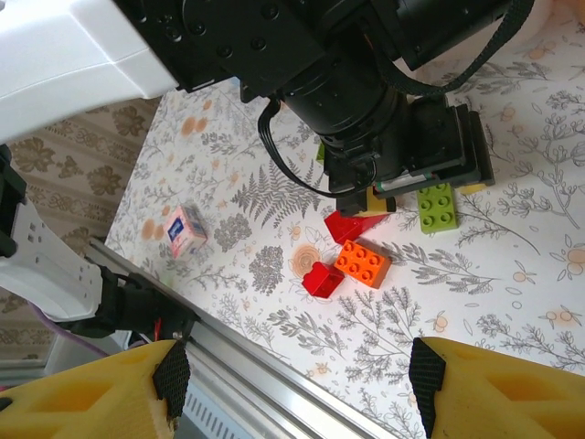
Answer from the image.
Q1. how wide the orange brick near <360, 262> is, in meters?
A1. 0.030

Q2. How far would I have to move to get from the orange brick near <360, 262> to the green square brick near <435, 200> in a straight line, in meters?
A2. 0.093

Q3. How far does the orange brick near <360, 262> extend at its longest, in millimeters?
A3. 49

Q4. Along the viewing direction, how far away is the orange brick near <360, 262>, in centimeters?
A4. 35.4

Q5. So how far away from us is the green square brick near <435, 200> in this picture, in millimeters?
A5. 335

